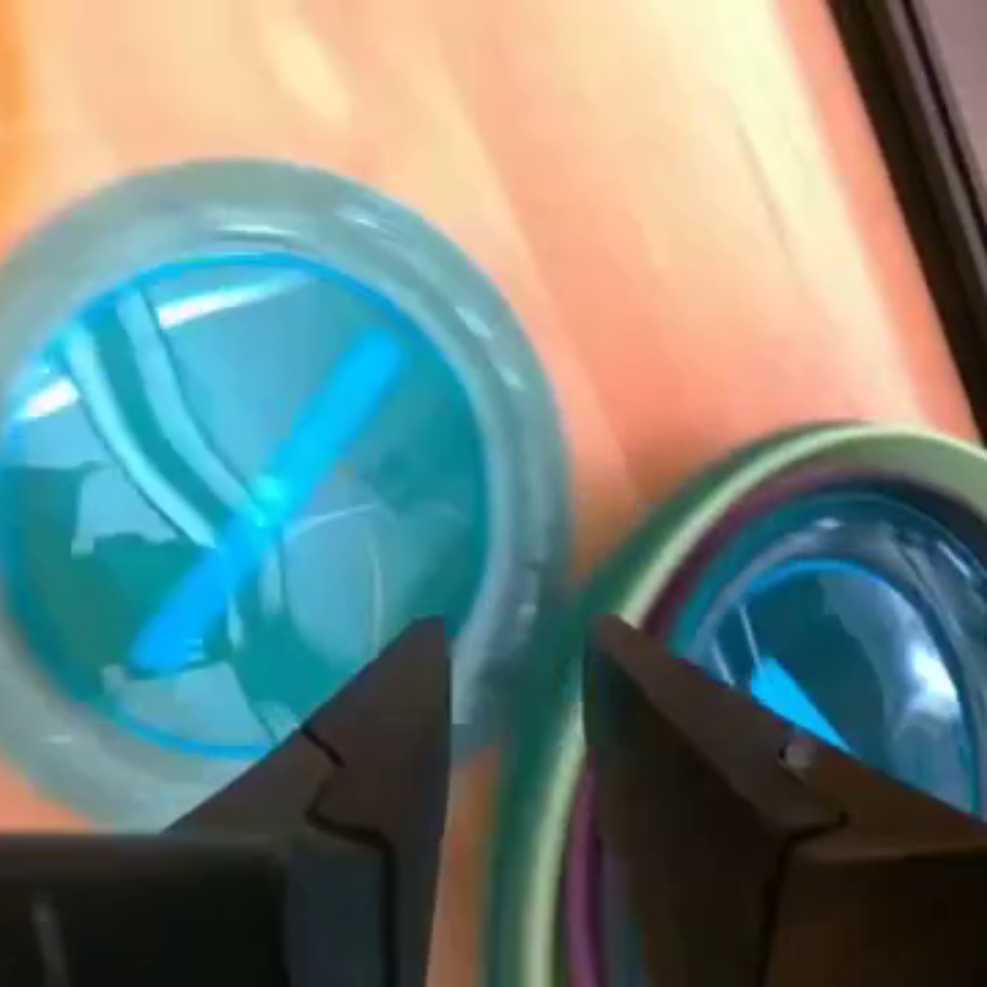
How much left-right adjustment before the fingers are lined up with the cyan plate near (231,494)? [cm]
5.8 cm left
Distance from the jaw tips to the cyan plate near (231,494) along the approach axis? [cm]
10.2 cm
